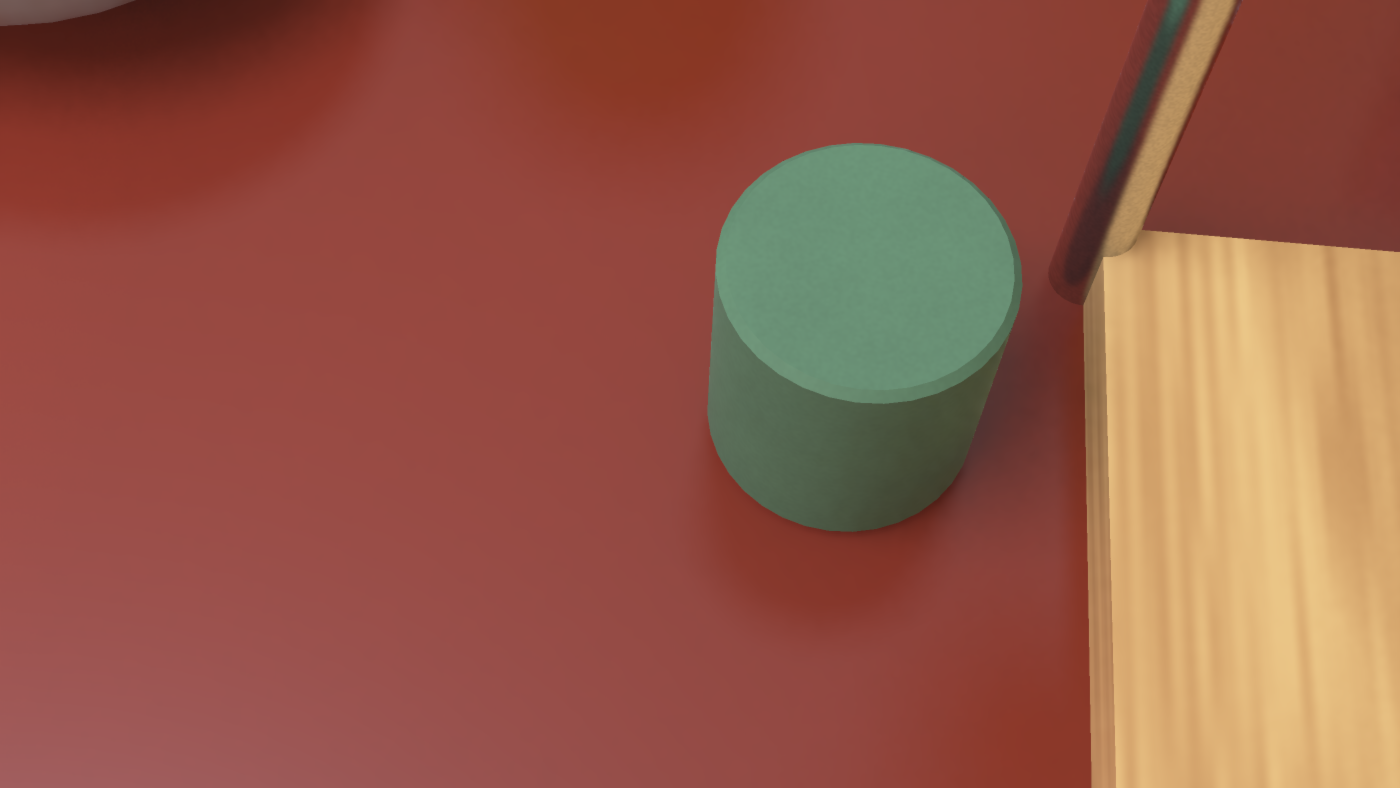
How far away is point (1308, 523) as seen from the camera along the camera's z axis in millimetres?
234

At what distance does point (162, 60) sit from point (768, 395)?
126 millimetres

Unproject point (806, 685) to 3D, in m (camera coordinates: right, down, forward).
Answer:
(0.014, 0.039, 0.236)

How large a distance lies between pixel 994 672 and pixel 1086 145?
3.55 inches

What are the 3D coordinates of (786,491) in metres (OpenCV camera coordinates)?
(0.012, 0.013, 0.238)

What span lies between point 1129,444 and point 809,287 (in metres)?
0.053

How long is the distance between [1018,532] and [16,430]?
143 millimetres

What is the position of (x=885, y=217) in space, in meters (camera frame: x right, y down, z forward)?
(0.023, -0.022, 0.223)

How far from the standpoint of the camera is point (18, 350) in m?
0.257

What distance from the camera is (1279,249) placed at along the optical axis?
0.835ft

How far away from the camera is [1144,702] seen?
0.222 meters

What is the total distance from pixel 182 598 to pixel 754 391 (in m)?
0.084

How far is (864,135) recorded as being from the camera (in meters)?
0.279

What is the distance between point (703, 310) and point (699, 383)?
0.041ft

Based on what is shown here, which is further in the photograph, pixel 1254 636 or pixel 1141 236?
pixel 1141 236

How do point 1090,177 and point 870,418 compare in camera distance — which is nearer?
point 870,418

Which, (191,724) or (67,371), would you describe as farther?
(67,371)

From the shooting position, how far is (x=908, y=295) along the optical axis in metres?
0.217

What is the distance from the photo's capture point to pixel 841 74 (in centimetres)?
28.5

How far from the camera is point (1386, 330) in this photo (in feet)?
0.815

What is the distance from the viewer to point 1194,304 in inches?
9.83
